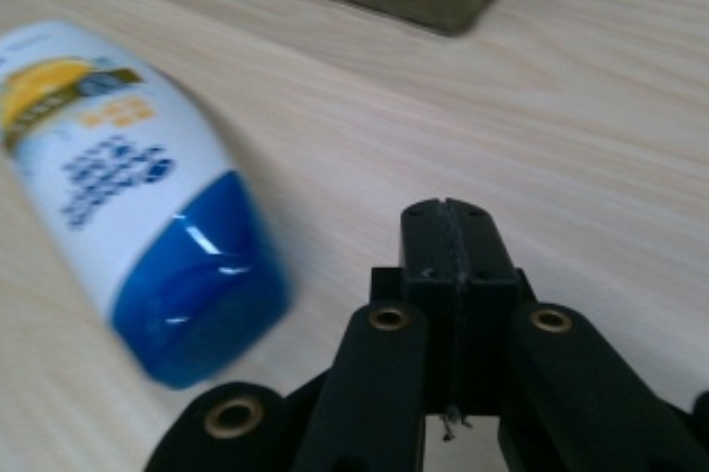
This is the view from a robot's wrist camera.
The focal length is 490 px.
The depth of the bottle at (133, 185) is 5.5 inches.
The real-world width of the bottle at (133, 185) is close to 2.1 inches.
